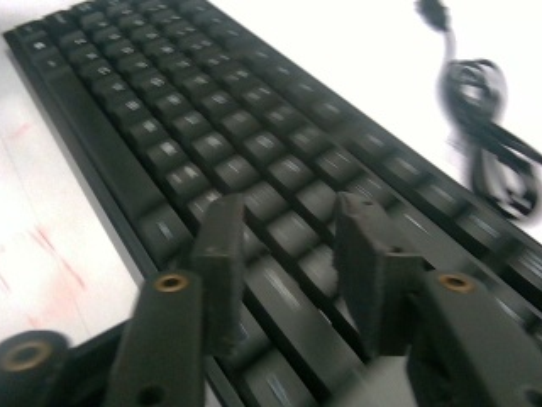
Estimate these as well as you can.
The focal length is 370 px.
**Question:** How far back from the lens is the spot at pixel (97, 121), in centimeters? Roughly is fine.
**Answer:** 18 cm.

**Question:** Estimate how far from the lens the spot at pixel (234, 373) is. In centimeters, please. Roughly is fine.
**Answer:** 11 cm.

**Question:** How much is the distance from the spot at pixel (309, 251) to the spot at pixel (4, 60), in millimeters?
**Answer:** 244 mm.

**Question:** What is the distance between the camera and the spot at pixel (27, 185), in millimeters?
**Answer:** 177 mm.

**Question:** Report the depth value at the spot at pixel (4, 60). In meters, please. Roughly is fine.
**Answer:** 0.24 m.

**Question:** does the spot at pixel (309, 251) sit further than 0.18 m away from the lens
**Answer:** No.

